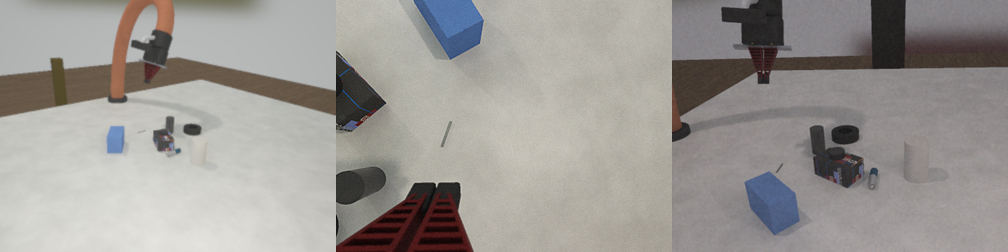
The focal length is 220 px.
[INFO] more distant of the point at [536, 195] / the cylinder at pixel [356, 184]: the point at [536, 195]
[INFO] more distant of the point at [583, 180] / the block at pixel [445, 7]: the point at [583, 180]
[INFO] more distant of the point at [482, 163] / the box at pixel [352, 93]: the point at [482, 163]
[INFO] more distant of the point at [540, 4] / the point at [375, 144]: the point at [540, 4]
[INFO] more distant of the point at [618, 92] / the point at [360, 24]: the point at [618, 92]
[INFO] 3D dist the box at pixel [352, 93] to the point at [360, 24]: 100mm
